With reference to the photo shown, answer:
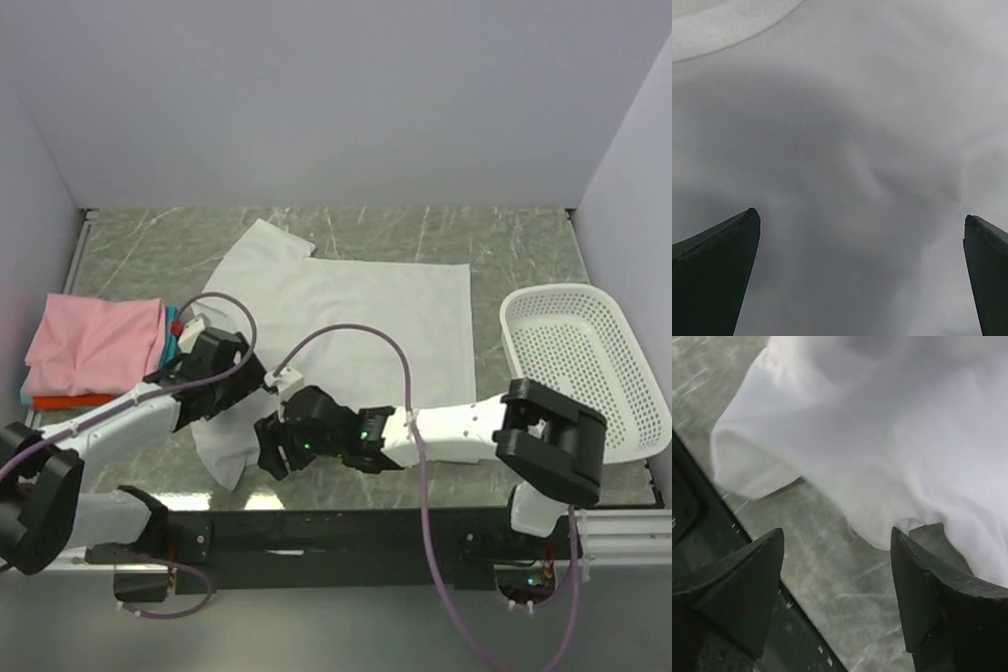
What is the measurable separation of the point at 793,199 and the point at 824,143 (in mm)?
29

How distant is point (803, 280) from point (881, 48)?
118 mm

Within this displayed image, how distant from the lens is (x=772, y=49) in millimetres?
147

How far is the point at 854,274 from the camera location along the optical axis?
0.623 ft

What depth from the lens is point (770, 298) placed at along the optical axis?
0.178 m

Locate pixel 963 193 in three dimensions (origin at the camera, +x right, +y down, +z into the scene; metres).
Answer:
(0.071, 0.014, 0.199)

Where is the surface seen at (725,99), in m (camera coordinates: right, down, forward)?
(-0.045, -0.027, 0.147)

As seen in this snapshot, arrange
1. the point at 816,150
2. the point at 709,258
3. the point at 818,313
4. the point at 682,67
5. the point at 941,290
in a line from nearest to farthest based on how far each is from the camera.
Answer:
1. the point at 709,258
2. the point at 682,67
3. the point at 816,150
4. the point at 818,313
5. the point at 941,290

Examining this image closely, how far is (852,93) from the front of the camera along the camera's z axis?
16.2cm

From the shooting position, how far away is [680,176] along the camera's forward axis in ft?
0.490

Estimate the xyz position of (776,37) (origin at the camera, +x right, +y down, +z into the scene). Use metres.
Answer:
(-0.025, -0.052, 0.146)

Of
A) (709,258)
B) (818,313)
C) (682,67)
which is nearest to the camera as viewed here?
(709,258)

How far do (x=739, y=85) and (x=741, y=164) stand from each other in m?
0.032

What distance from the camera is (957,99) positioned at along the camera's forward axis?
7.13 inches

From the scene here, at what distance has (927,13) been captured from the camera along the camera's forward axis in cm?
16.4

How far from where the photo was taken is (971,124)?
0.618ft

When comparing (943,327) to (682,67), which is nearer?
(682,67)

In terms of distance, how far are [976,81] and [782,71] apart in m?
0.100

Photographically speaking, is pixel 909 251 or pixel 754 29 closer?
pixel 754 29

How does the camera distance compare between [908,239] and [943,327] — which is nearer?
[908,239]

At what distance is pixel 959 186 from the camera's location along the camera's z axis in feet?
0.647

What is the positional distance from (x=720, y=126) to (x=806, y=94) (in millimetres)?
37

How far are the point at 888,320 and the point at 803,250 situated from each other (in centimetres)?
7.5
